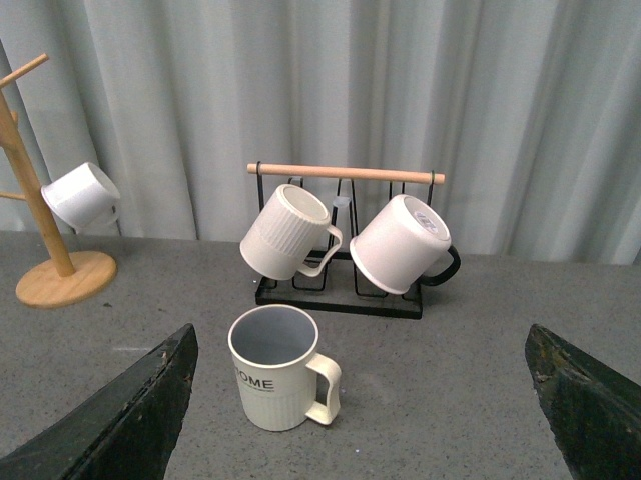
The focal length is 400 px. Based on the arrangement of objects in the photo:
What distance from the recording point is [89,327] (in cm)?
51.2

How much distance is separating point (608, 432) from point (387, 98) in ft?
1.940

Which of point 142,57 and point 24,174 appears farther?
point 142,57

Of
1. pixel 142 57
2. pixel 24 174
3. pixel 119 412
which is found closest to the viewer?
pixel 119 412

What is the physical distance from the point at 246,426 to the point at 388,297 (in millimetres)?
260

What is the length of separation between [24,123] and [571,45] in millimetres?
804

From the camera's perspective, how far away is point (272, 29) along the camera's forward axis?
53.6 centimetres

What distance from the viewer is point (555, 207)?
640 mm

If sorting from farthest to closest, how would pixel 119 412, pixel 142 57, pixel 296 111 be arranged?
pixel 296 111 > pixel 142 57 > pixel 119 412

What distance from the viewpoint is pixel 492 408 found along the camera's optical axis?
0.408m

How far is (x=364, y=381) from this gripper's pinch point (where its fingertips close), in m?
0.365

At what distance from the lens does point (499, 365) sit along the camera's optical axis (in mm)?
458

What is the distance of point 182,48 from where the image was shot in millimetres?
555

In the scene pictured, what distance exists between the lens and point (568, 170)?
605mm

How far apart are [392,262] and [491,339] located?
16.8 centimetres

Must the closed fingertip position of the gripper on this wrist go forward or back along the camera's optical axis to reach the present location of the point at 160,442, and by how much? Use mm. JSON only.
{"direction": "back", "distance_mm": 20}

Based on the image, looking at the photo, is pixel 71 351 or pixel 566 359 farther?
pixel 71 351

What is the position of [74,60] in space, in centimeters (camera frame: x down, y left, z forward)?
(-27.2, 36.2, 58.0)

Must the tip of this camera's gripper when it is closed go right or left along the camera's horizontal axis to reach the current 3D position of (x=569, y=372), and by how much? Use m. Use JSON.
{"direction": "right", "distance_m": 0.044}

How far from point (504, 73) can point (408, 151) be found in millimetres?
166

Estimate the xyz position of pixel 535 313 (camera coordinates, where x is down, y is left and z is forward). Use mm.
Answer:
(94, -292, 540)

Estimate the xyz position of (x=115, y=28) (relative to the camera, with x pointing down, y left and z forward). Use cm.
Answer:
(-28.2, 26.7, 51.4)

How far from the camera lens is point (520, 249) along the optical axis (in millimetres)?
703

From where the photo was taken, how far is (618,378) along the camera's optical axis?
0.077 meters

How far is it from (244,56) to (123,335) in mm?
400

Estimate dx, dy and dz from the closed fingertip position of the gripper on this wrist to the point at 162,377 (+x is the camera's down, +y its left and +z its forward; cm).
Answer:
(0.4, 4.0, -2.1)
